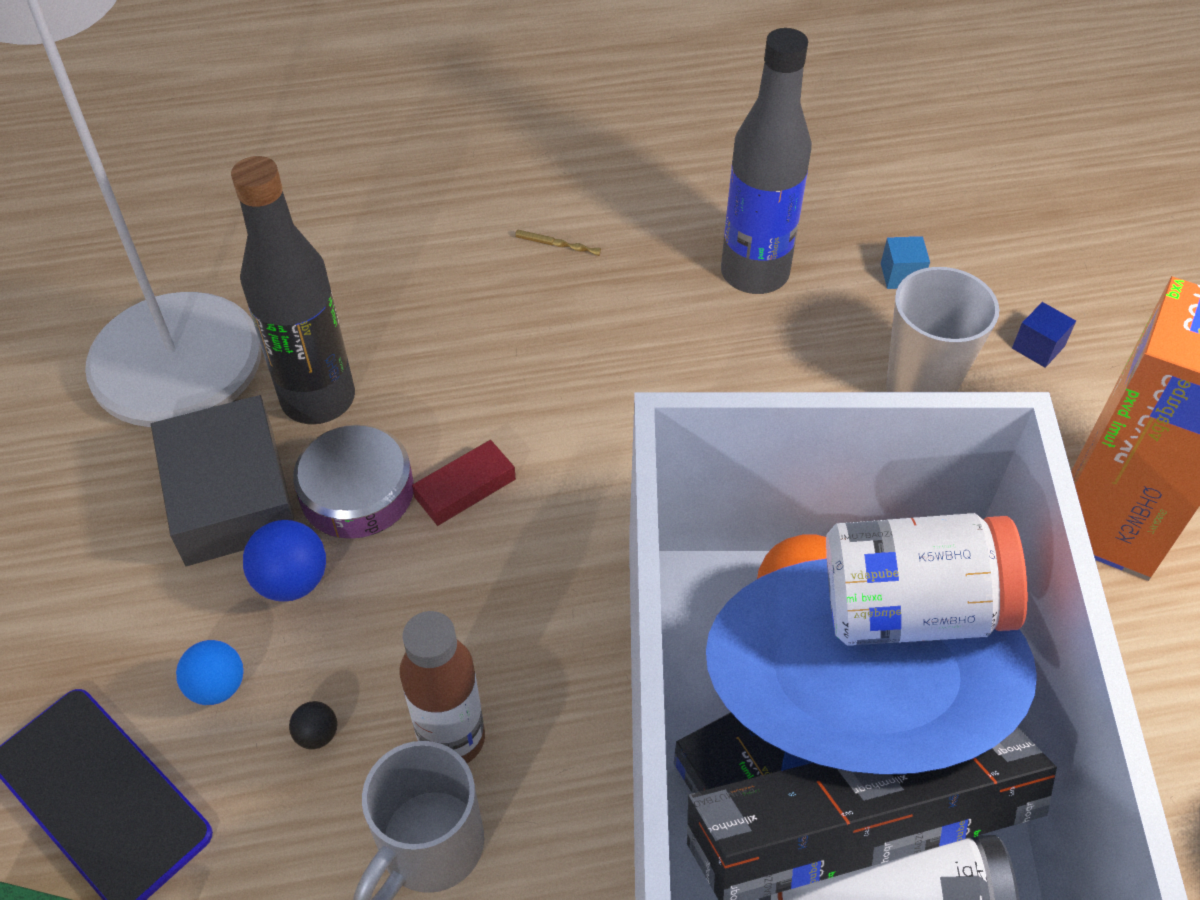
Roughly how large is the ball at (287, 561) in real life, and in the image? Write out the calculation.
Physical size ≈ 5.5 cm
Opposite edges: (243, 561), (325, 561)
Apparent size = 325 - 243 = 82 px
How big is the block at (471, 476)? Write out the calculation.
Physical size ≈ 7.3 cm
Opposite edges: (422, 506), (505, 457)
Apparent size = √((505 - 422)² + (506 - 457)²) = 96 px
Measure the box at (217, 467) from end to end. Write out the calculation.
Physical size ≈ 11.2 cm
Opposite edges: (202, 410), (239, 551)
Apparent size = √((239 - 202)² + (551 - 410)²) = 146 px
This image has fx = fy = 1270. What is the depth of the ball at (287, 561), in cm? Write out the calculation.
Distance from the camera = focal length · physical size / apparent size = 1270 · 5.5 / 82 = 85.2 cm
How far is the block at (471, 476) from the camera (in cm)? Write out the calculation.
Distance from the camera = focal length · physical size / apparent size = 1270 · 7.3 / 96 = 96.6 cm
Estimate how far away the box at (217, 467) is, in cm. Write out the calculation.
Distance from the camera = focal length · physical size / apparent size = 1270 · 11.2 / 146 = 97.4 cm
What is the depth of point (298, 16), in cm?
131.2
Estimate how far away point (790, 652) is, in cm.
76.5
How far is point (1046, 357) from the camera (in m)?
1.021
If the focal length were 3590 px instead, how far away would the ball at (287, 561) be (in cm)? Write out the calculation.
Distance from the camera = focal length · physical size / apparent size = 3590 · 5.5 / 82 = 240.8 cm
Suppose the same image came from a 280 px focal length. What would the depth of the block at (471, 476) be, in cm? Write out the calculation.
Distance from the camera = focal length · physical size / apparent size = 280 · 7.3 / 96 = 21.3 cm
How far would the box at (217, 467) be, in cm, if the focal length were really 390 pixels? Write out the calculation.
Distance from the camera = focal length · physical size / apparent size = 390 · 11.2 / 146 = 29.9 cm
